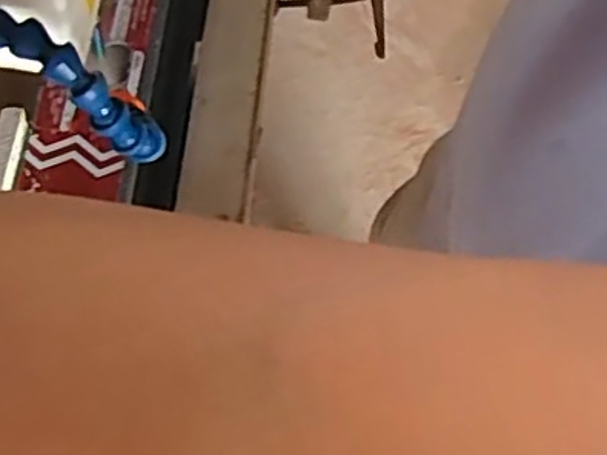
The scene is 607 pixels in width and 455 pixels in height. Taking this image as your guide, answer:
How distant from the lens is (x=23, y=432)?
14.4cm

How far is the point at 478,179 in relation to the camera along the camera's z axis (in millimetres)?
299

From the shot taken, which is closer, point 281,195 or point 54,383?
point 54,383

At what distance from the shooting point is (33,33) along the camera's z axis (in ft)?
0.998

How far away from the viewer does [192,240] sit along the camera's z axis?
0.601ft

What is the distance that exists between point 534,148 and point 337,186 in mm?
1235

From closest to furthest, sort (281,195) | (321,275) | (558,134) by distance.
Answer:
1. (321,275)
2. (558,134)
3. (281,195)

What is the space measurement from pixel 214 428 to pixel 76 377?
0.026 metres

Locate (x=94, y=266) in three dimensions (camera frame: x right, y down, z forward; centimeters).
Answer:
(-4.2, 0.8, 16.9)

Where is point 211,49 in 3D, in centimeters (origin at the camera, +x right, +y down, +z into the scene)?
(-7.6, -14.6, 69.3)

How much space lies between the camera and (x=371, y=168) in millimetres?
1519

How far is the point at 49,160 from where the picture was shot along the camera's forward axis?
1.832 feet

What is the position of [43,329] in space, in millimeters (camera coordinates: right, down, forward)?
(-48, 19, 156)

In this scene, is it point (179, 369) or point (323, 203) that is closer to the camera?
point (179, 369)

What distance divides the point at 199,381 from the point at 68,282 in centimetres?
3.4

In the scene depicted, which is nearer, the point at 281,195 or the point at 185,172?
the point at 185,172

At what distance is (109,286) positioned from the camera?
16.4cm

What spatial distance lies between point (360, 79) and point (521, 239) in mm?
1314

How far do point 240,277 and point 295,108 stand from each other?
1.379m

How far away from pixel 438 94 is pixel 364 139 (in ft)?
0.541

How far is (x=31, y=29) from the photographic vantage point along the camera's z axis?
0.997 ft

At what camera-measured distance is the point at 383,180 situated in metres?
1.514

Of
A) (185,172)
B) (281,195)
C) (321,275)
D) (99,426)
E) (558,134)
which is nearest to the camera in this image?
(99,426)
